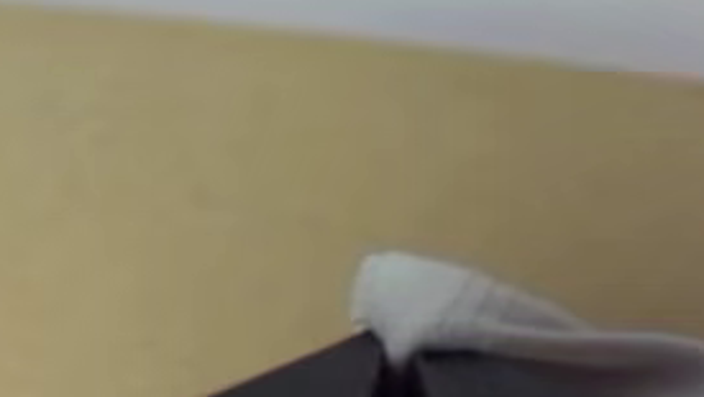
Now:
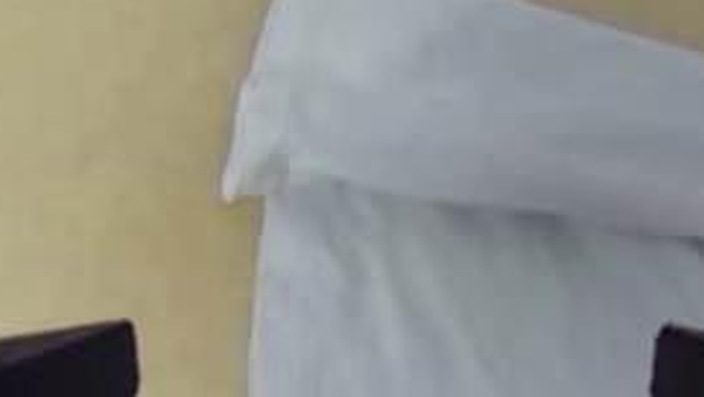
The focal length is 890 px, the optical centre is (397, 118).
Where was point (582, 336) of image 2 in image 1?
out of view
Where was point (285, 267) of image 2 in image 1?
out of view
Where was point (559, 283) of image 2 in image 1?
out of view
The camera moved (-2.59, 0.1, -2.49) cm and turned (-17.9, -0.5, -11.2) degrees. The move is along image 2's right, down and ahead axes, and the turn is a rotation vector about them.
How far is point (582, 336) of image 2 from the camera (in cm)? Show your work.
In image 1: out of view, so can't triangulate
Depth by eye ~ 33.2 cm
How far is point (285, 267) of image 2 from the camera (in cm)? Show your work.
In image 1: out of view, so can't triangulate
Depth by eye ~ 30.7 cm
